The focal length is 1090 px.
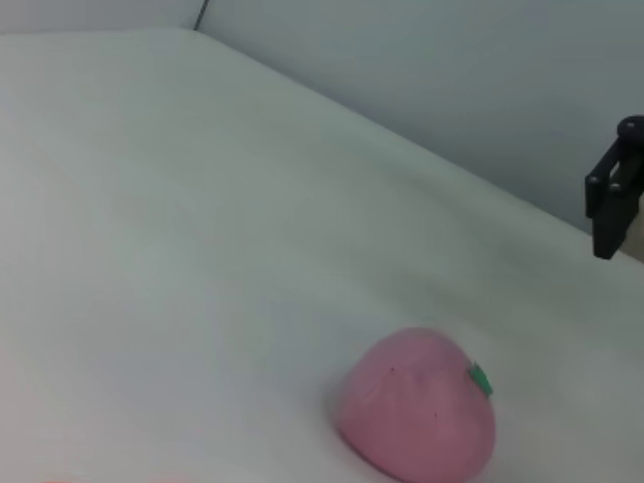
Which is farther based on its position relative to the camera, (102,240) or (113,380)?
(102,240)

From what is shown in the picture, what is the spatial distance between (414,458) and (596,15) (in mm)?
527

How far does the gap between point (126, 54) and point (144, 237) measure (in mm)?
298

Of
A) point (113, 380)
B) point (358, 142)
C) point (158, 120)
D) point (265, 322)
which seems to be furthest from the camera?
point (358, 142)

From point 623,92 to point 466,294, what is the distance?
29.9 centimetres

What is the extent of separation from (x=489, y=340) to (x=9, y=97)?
30.0 centimetres

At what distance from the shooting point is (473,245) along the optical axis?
2.357ft

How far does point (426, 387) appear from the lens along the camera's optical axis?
0.41 metres

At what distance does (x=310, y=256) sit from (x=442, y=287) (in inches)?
3.42

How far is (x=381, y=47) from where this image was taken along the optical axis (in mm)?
899

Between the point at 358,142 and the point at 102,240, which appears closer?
the point at 102,240

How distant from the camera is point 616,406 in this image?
0.58 meters

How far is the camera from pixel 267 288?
0.53 meters

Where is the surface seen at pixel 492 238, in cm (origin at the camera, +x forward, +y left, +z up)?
(75.1, -11.7, 0.2)

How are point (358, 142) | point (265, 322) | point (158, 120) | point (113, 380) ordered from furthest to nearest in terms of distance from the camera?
point (358, 142) > point (158, 120) > point (265, 322) > point (113, 380)

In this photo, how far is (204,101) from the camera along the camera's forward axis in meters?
0.77

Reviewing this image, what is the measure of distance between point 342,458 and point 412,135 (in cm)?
51.7

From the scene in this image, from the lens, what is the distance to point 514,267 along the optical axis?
71.3 centimetres

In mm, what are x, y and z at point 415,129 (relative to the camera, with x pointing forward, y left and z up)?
(906, -78, 93)

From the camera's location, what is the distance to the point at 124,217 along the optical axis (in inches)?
21.16

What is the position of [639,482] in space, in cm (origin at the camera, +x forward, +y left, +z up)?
(51.3, -14.5, -11.0)

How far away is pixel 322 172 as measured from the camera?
2.392 feet
